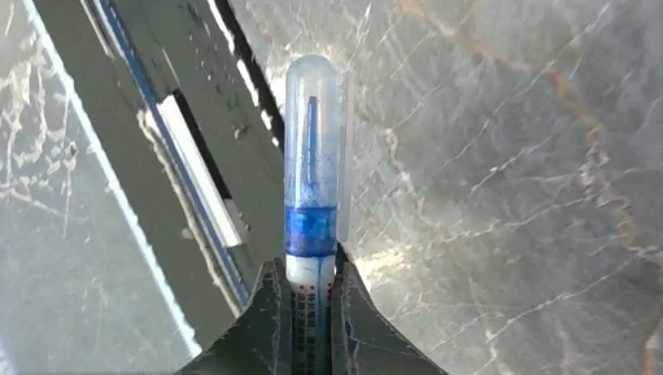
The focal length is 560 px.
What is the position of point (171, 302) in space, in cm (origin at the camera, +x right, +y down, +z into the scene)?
(-8.2, 6.0, 28.5)

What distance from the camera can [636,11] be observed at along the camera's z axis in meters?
0.124

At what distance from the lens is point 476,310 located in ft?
0.566

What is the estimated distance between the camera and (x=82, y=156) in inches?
11.75

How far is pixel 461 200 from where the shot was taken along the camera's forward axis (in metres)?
0.165

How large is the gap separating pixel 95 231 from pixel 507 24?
0.845ft

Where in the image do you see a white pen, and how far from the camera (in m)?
(310, 286), 0.118 m

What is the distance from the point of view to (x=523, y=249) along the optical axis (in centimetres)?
15.7

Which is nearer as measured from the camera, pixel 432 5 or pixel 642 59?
pixel 642 59

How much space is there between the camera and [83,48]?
26.4cm

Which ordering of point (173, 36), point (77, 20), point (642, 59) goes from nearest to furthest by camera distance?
point (642, 59) → point (173, 36) → point (77, 20)

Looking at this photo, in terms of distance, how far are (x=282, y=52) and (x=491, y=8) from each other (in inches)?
2.94

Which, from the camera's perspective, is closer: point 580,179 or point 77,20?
point 580,179

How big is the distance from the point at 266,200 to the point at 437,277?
0.249 feet

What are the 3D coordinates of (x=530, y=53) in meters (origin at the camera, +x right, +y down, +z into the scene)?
(0.049, -0.033, 0.141)

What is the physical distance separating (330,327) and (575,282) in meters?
0.082

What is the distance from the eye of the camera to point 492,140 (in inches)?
6.04

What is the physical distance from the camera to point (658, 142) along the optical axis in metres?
0.128
